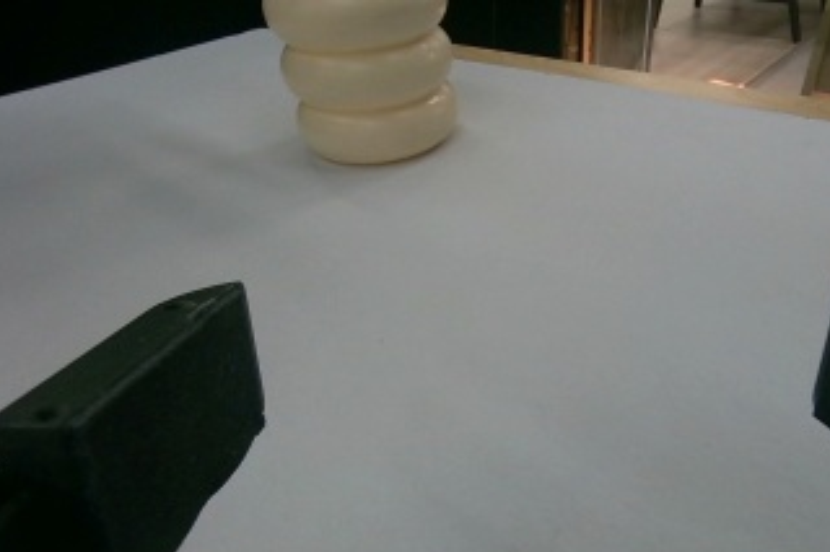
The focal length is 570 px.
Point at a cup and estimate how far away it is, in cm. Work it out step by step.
Pixel: (367, 81)
Edge pixels: (289, 82), (450, 82)
Size in the image = 450 - 289 = 161 px
Physical size ≈ 9.3 cm
Depth = focal length × physical size / size in the image = 570 × 9.3 / 161 = 32.9 cm
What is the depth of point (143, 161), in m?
0.37
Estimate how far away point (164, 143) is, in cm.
39.6
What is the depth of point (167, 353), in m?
0.07
